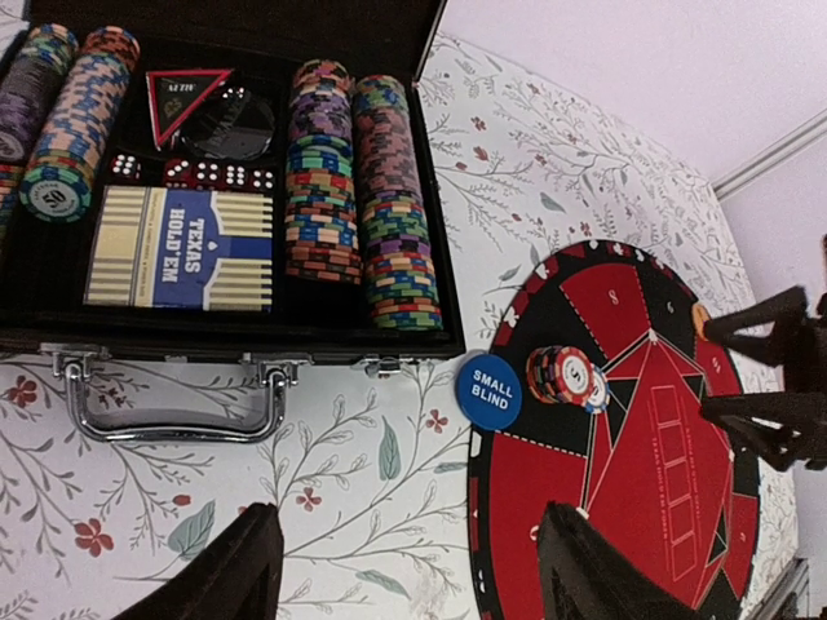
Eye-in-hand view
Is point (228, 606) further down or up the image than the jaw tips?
Down
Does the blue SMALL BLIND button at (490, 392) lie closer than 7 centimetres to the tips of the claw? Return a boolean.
False
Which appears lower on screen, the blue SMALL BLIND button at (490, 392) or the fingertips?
The fingertips
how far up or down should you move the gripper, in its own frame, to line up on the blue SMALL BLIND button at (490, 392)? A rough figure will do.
8 centimetres down
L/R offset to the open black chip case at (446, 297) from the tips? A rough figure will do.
2 centimetres to the right
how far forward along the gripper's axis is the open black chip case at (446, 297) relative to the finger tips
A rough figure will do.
16 centimetres
